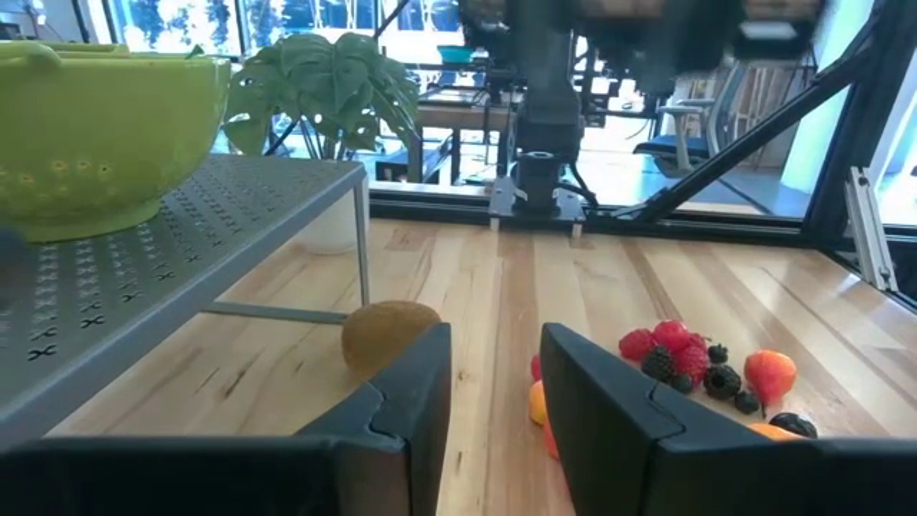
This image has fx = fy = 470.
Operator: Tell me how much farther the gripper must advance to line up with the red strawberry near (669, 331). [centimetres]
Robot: 21.3 cm
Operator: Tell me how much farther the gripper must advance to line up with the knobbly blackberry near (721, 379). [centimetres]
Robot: 17.9 cm
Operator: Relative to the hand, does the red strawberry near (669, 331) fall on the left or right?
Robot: right
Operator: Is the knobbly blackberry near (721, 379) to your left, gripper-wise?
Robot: no
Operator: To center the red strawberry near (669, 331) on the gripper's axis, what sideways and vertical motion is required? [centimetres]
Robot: 14.6 cm right, then 11.2 cm down
